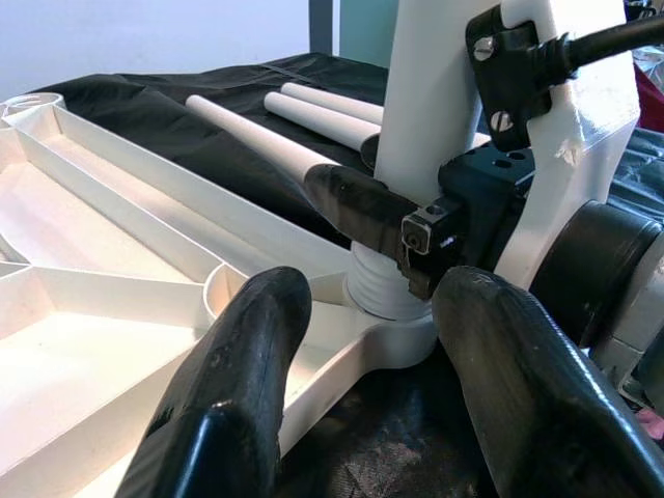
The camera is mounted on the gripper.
[request] what is distance of the surface at (494, 130) to the camera
[reply] about 11.5 centimeters
[request] What's the range from the camera to the surface at (589, 86)?
[reply] about 10.4 centimeters
[request] What's the distance from my viewpoint to the surface at (440, 97)?
[reply] about 14.0 centimeters
